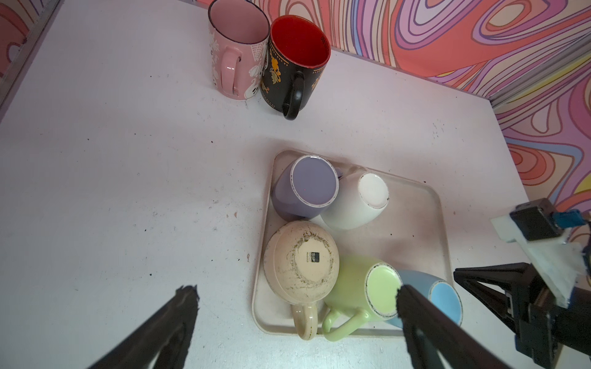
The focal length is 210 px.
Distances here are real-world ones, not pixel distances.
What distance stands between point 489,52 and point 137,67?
2.827 ft

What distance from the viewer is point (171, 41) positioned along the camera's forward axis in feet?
1.270

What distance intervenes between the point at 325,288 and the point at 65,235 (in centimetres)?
32.4

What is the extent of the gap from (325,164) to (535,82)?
2.703ft

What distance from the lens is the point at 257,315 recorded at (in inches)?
11.35

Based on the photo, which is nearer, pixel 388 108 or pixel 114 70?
pixel 114 70

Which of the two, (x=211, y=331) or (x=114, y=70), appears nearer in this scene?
(x=211, y=331)

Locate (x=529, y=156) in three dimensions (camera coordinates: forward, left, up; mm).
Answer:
(644, -724, 72)

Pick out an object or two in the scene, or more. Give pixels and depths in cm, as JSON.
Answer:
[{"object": "blue mug", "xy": [444, 297], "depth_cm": 27.3}]

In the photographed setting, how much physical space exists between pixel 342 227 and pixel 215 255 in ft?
0.661

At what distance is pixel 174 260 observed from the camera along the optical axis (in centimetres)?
28.0

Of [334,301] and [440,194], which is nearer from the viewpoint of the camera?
[334,301]

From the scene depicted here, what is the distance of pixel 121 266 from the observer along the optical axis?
261mm

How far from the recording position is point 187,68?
379 millimetres

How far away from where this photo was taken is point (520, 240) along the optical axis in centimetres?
22.0

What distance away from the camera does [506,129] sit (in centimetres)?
71.0

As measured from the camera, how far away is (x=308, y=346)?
0.980 ft

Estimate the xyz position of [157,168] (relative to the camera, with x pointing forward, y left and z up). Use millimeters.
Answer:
(310, 211, 18)
